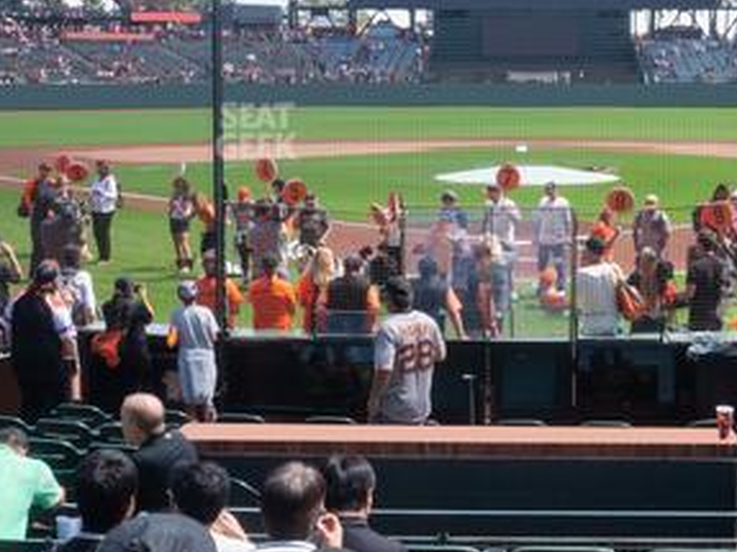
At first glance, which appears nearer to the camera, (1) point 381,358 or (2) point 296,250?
(1) point 381,358

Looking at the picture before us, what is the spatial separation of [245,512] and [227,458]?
0.63m

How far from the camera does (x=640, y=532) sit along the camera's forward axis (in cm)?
915

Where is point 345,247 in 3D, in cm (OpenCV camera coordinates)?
(-38, -48, 2564)

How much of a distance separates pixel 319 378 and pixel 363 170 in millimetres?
29897

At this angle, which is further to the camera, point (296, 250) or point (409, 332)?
point (296, 250)

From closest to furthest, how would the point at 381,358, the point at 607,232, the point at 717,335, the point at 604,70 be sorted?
1. the point at 381,358
2. the point at 717,335
3. the point at 607,232
4. the point at 604,70

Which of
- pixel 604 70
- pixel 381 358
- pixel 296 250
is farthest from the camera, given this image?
pixel 604 70

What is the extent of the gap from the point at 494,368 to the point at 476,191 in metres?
21.8

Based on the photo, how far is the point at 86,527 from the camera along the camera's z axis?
5.13 m

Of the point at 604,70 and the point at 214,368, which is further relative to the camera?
the point at 604,70

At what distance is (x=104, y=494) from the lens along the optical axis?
5022 millimetres

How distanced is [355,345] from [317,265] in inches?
74.4

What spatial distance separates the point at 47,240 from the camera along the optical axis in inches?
750

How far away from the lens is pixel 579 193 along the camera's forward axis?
33.8 meters

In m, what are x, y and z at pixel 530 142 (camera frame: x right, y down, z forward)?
(5.63, -4.65, 52.51)

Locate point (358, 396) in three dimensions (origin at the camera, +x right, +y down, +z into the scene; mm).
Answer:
(-80, 1029, 13149)

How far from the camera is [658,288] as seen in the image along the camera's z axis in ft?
46.3

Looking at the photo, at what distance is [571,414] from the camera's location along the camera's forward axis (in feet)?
42.7

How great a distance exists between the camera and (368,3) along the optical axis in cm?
7096

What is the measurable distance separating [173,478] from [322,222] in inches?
573

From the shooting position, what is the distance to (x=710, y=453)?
907cm

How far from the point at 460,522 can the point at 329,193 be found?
26.9 m
